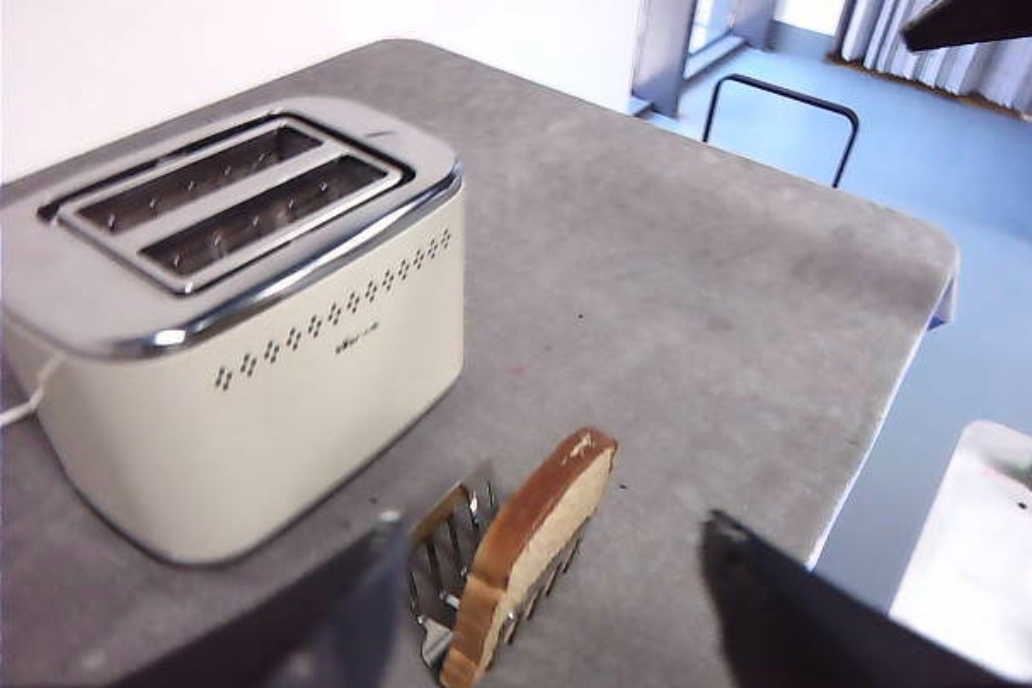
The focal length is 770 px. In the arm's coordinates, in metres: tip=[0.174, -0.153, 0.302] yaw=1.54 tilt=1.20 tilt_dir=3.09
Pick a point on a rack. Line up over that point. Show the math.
Rack: pixel (447, 554)
Going straight down, the gripper lands: below the picture
Error right in the picture: about -0.053 m
Error up in the picture: about 0.203 m
Picture right, in the arm's axes = (cos(yaw), sin(yaw)) = (cos(1.54), sin(1.54)) = (0.031, 1.000)
Picture up, in the arm's axes = (-sin(yaw), cos(yaw)) = (-1.000, 0.031)
Move = error right * picture right + error up * picture up = -0.053 * (0.031, 1.000) + 0.203 * (-1.000, 0.031) = (-0.205, -0.047) m
Target = tip + move = (0.174, -0.153) + (-0.205, -0.047) = (-0.031, -0.200) m
Distance to move = sqrt((-0.205)^2 + (-0.047)^2) = 0.210 m
Already lined up (within 0.02 m)? 0.210 >= 0.02, so no
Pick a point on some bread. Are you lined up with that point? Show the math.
Bread: pixel (530, 554)
Going straight down, the gripper lands: below the picture
Error right in the picture: about -0.003 m
Error up in the picture: about 0.124 m
Picture right, in the arm's axes = (cos(yaw), sin(yaw)) = (cos(1.54), sin(1.54)) = (0.031, 1.000)
Picture up, in the arm's axes = (-sin(yaw), cos(yaw)) = (-1.000, 0.031)
Move = error right * picture right + error up * picture up = -0.003 * (0.031, 1.000) + 0.124 * (-1.000, 0.031) = (-0.124, 0.001) m
Target = tip + move = (0.174, -0.153) + (-0.124, 0.001) = (0.050, -0.152) m
Distance to move = sqrt((-0.124)^2 + 0.001^2) = 0.124 m
Lined up (within 0.02 m)? 0.124 >= 0.02, so no
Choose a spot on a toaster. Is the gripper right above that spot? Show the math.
Toaster: pixel (240, 314)
Going straight down, the gripper lands: below the picture
Error right in the picture: about -0.139 m
Error up in the picture: about 0.205 m
Picture right, in the arm's axes = (cos(yaw), sin(yaw)) = (cos(1.54), sin(1.54)) = (0.031, 1.000)
Picture up, in the arm's axes = (-sin(yaw), cos(yaw)) = (-1.000, 0.031)
Move = error right * picture right + error up * picture up = -0.139 * (0.031, 1.000) + 0.205 * (-1.000, 0.031) = (-0.209, -0.133) m
Target = tip + move = (0.174, -0.153) + (-0.209, -0.133) = (-0.035, -0.286) m
Distance to move = sqrt((-0.209)^2 + (-0.133)^2) = 0.248 m
Lined up (within 0.02 m)? 0.248 >= 0.02, so no
